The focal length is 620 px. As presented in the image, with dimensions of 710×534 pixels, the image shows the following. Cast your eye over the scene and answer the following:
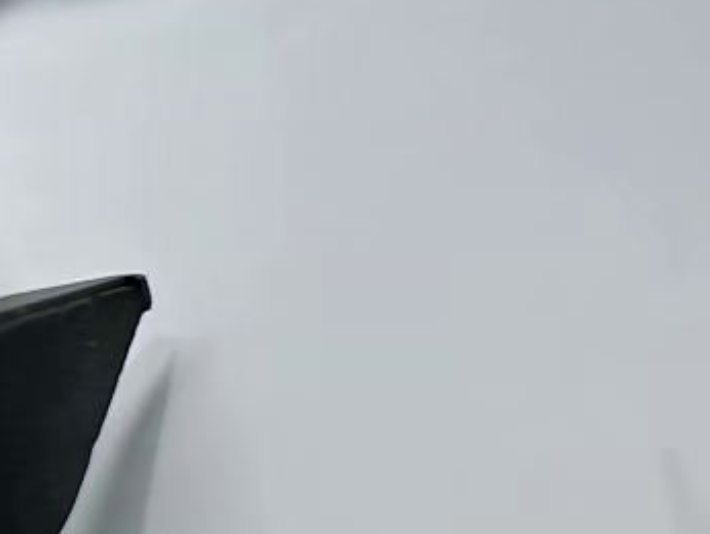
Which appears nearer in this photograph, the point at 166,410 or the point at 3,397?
the point at 3,397

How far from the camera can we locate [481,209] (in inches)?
5.98

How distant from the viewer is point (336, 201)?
146mm

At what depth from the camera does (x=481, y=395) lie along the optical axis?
13.0 cm

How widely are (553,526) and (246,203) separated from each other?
0.093 metres

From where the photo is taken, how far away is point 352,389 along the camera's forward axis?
126 mm

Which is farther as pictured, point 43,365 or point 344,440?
point 344,440

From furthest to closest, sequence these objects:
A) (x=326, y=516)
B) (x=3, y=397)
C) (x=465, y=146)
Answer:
(x=465, y=146) → (x=326, y=516) → (x=3, y=397)

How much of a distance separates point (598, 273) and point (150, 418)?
0.105 metres

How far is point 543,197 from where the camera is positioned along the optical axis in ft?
0.518

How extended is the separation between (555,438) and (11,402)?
9.7 cm

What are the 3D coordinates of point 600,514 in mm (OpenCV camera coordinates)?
(50, 51, 122)

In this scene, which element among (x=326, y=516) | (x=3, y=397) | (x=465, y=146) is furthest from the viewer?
(x=465, y=146)

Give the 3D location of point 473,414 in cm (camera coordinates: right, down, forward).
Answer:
(2.5, 3.1, 12.8)

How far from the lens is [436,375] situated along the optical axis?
130 millimetres

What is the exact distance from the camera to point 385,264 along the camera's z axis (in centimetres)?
14.0

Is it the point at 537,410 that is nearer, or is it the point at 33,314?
the point at 33,314

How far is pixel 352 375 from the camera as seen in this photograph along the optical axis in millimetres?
128

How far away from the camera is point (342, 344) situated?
130 millimetres

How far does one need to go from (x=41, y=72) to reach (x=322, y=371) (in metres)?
0.091

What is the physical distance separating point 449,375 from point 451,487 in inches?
0.89

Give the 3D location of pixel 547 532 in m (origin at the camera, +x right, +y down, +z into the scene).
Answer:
(0.038, 0.052, 0.119)

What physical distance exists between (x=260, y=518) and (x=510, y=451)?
0.050 metres
